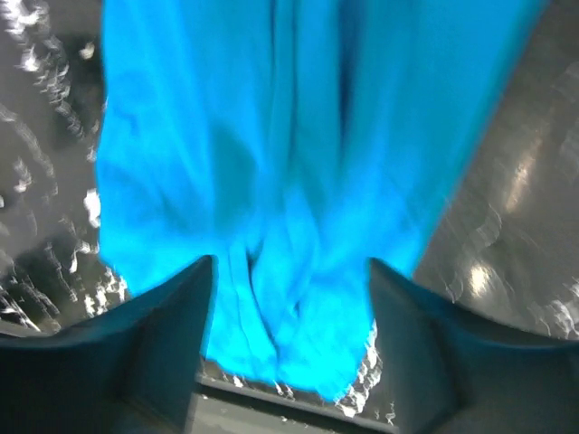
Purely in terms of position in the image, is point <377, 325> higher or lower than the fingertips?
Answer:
lower
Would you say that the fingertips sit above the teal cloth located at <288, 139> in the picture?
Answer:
no
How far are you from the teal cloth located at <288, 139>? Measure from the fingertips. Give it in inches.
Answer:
2.3
